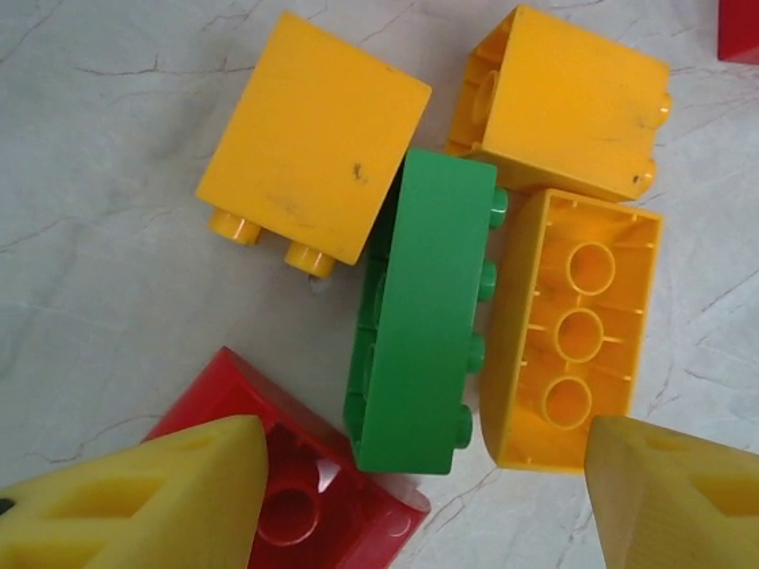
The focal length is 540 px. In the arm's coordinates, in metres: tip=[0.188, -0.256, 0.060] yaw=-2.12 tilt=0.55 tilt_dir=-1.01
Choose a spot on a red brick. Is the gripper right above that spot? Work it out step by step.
Red brick: pixel (302, 494)
Spot straight below the gripper: (410, 426)
Gap right in the picture ≈ -0.020 m
Gap up in the picture ≈ -0.018 m
Picture right, in the arm's axes = (cos(yaw), sin(yaw)) = (cos(-2.12), sin(-2.12)) = (-0.522, -0.853)
Picture up, in the arm's axes = (-sin(yaw), cos(yaw)) = (0.853, -0.522)
Move = gap right * picture right + gap up * picture up = -0.020 * (-0.522, -0.853) + (-0.018) * (0.853, -0.522) = (-0.005, 0.026) m
Goal = tip + move = (0.188, -0.256) + (-0.005, 0.026) = (0.183, -0.230) m
Distance to move = sqrt((-0.005)^2 + 0.026^2) = 0.026 m
Lined up (within 0.02 m)? 0.026 >= 0.02, so no
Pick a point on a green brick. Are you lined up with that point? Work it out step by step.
Green brick: pixel (424, 311)
Spot straight below the gripper: (410, 426)
Gap right in the picture ≈ 0.003 m
Gap up in the picture ≈ 0.022 m
Picture right, in the arm's axes = (cos(yaw), sin(yaw)) = (cos(-2.12), sin(-2.12)) = (-0.522, -0.853)
Picture up, in the arm's axes = (-sin(yaw), cos(yaw)) = (0.853, -0.522)
Move = gap right * picture right + gap up * picture up = 0.003 * (-0.522, -0.853) + 0.022 * (0.853, -0.522) = (0.017, -0.014) m
Goal = tip + move = (0.188, -0.256) + (0.017, -0.014) = (0.205, -0.270) m
Distance to move = sqrt(0.017^2 + (-0.014)^2) = 0.022 m
Lined up (within 0.02 m)? 0.022 >= 0.02, so no
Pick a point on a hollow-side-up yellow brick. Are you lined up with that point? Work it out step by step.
Hollow-side-up yellow brick: pixel (573, 311)
Spot straight below the gripper: (410, 426)
Gap right in the picture ≈ 0.040 m
Gap up in the picture ≈ 0.020 m
Picture right, in the arm's axes = (cos(yaw), sin(yaw)) = (cos(-2.12), sin(-2.12)) = (-0.522, -0.853)
Picture up, in the arm's axes = (-sin(yaw), cos(yaw)) = (0.853, -0.522)
Move = gap right * picture right + gap up * picture up = 0.040 * (-0.522, -0.853) + 0.020 * (0.853, -0.522) = (-0.004, -0.045) m
Goal = tip + move = (0.188, -0.256) + (-0.004, -0.045) = (0.184, -0.301) m
Distance to move = sqrt((-0.004)^2 + (-0.045)^2) = 0.045 m
Lined up (within 0.02 m)? 0.045 >= 0.02, so no
